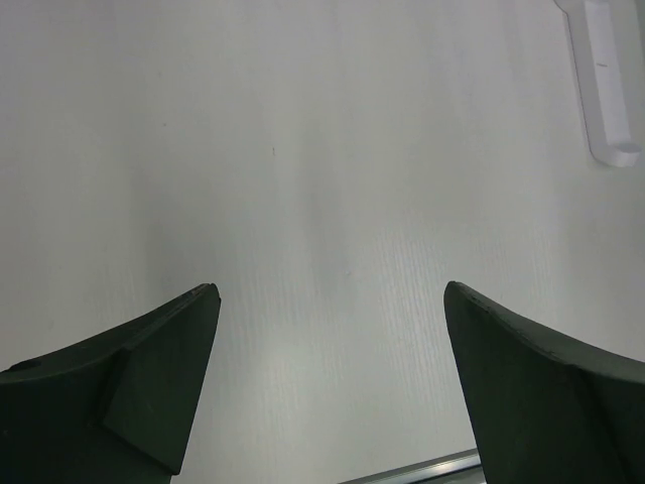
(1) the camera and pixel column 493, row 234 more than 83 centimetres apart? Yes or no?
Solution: No.
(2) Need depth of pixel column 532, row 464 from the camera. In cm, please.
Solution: 8.4 centimetres.
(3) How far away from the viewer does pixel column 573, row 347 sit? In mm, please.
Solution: 87 millimetres.
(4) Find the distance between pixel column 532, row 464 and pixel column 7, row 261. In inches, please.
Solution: 13.2 inches.
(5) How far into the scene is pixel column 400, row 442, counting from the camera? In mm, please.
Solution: 326 millimetres.
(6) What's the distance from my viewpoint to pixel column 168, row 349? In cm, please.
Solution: 10.5 centimetres.
